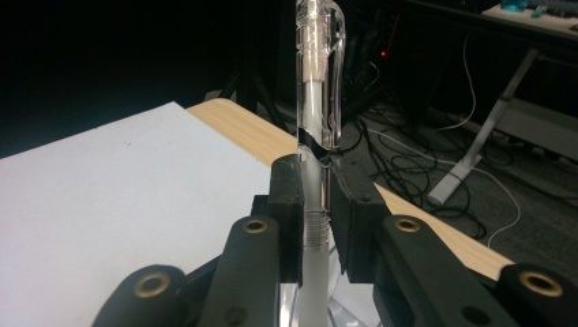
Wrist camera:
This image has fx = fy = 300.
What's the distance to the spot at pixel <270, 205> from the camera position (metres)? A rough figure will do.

About 0.08 m

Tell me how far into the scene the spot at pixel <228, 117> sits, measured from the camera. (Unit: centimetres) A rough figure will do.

About 49 cm

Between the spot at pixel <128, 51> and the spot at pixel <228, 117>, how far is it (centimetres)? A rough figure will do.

About 60 cm

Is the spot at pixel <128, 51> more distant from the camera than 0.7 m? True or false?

True

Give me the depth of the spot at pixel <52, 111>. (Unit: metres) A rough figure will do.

About 0.73 m

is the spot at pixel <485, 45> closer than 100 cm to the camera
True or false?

False

